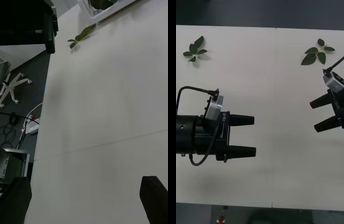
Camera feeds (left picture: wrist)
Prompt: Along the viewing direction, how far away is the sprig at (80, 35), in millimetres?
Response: I'd say 575 mm.

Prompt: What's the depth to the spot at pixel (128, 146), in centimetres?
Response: 27 cm or so.

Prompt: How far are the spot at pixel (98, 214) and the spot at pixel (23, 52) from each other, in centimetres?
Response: I get 295 cm.

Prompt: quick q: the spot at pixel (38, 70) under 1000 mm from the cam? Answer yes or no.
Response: No.

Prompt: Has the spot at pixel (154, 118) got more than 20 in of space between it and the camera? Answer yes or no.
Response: No.

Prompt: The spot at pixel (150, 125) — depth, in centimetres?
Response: It's roughly 27 cm from the lens.

